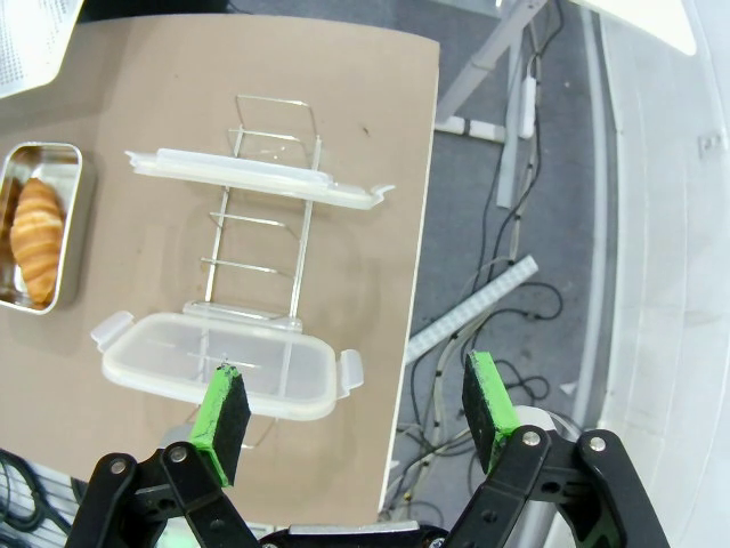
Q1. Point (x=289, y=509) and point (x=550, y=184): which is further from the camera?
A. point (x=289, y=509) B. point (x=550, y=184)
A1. B

